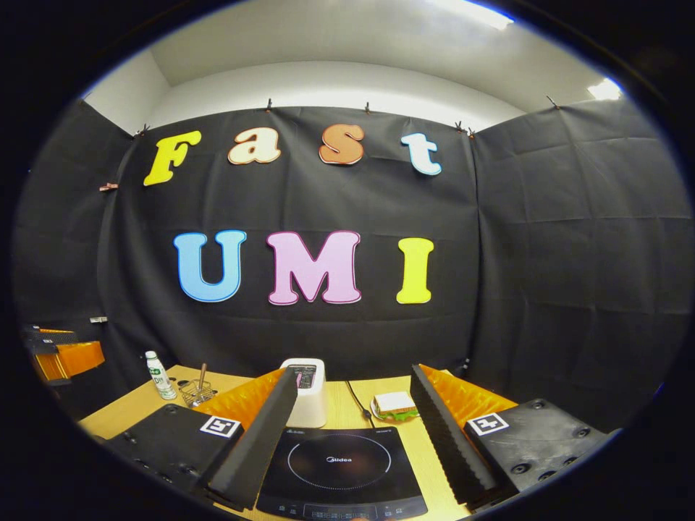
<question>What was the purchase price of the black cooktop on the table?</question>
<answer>The photo cannot show that.</answer>
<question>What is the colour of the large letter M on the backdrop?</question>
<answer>Pinkish purple.</answer>
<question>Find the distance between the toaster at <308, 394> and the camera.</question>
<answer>The camera is 46.4cm from the toaster at <308, 394>.</answer>
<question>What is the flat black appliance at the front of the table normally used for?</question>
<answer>It is normally used for heating cookware in order to cook food.</answer>
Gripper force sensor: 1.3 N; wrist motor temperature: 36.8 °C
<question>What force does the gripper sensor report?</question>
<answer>The gripper sensor reports a force of 1.3 N.</answer>
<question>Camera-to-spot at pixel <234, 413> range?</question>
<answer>Looks like 7.7cm.</answer>
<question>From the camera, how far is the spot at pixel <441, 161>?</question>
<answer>About 101.1cm from the camera.</answer>
